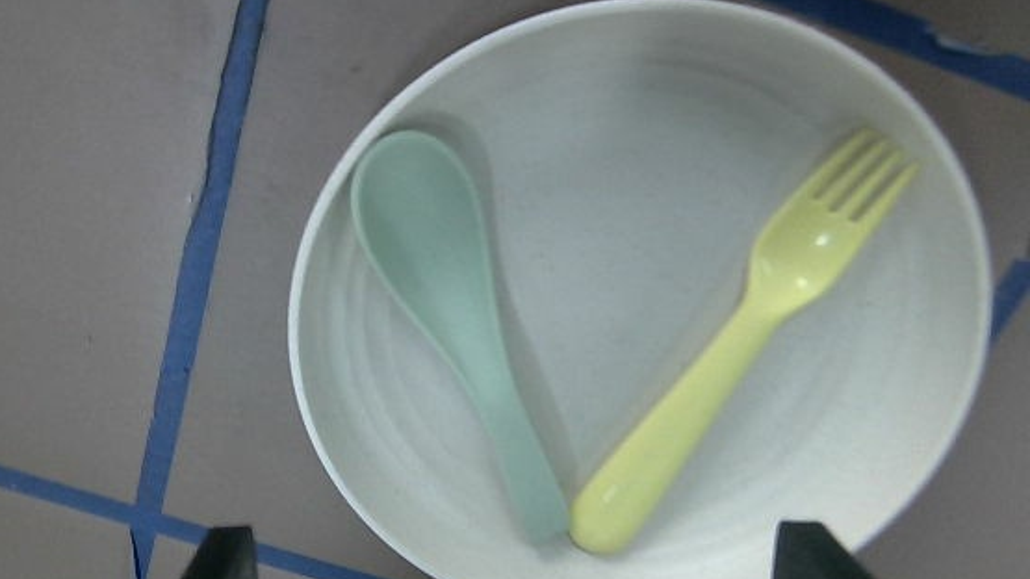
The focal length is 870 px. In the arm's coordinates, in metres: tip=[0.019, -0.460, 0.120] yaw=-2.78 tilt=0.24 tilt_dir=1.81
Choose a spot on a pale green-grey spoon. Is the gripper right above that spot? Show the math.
Pale green-grey spoon: pixel (459, 321)
Spot straight below the gripper: (506, 286)
Error right in the picture: about -0.015 m
Error up in the picture: about -0.007 m
Picture right, in the arm's axes = (cos(yaw), sin(yaw)) = (cos(-2.78), sin(-2.78)) = (-0.935, -0.354)
Picture up, in the arm's axes = (-sin(yaw), cos(yaw)) = (0.354, -0.935)
Move = error right * picture right + error up * picture up = -0.015 * (-0.935, -0.354) + (-0.007) * (0.354, -0.935) = (0.012, 0.012) m
Goal = tip + move = (0.019, -0.460) + (0.012, 0.012) = (0.031, -0.448) m
Distance to move = sqrt(0.012^2 + 0.012^2) = 0.017 m
Lined up (within 0.02 m)? 0.017 < 0.02, so yes
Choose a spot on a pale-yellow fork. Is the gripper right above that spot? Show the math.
Pale-yellow fork: pixel (745, 357)
Spot straight below the gripper: (506, 286)
Error right in the picture: about 0.072 m
Error up in the picture: about -0.019 m
Picture right, in the arm's axes = (cos(yaw), sin(yaw)) = (cos(-2.78), sin(-2.78)) = (-0.935, -0.354)
Picture up, in the arm's axes = (-sin(yaw), cos(yaw)) = (0.354, -0.935)
Move = error right * picture right + error up * picture up = 0.072 * (-0.935, -0.354) + (-0.019) * (0.354, -0.935) = (-0.074, -0.008) m
Goal = tip + move = (0.019, -0.460) + (-0.074, -0.008) = (-0.055, -0.468) m
Distance to move = sqrt((-0.074)^2 + (-0.008)^2) = 0.074 m
Lined up (within 0.02 m)? 0.074 >= 0.02, so no
